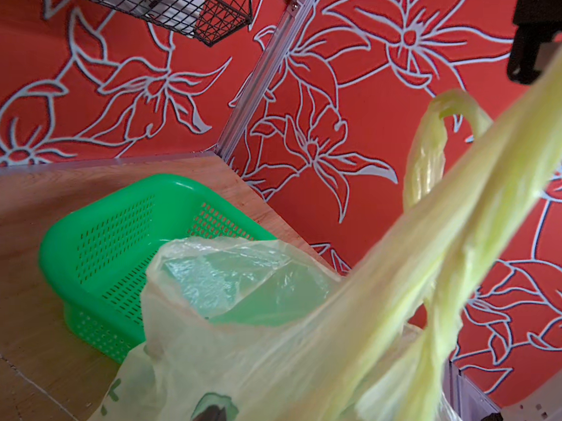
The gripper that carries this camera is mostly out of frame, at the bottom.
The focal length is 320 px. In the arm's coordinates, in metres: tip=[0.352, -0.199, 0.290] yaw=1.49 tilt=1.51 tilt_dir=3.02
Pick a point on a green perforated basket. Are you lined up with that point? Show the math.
Green perforated basket: at (100, 245)
Going straight down, the gripper lands at: (306, 419)
Offset right in the picture ≈ -0.142 m
Offset up in the picture ≈ 0.251 m
Picture right, in the arm's axes = (cos(yaw), sin(yaw)) = (cos(1.49), sin(1.49)) = (0.081, 0.997)
Picture up, in the arm's axes = (-sin(yaw), cos(yaw)) = (-0.997, 0.081)
Move = offset right · picture right + offset up · picture up = -0.142 · (0.081, 0.997) + 0.251 · (-0.997, 0.081) = (-0.262, -0.121) m
Target = tip + move = (0.352, -0.199) + (-0.262, -0.121) = (0.090, -0.320) m
Distance to move = √((-0.262)² + (-0.121)²) = 0.289 m
Lined up (within 0.02 m)? 0.289 ≥ 0.02, so no
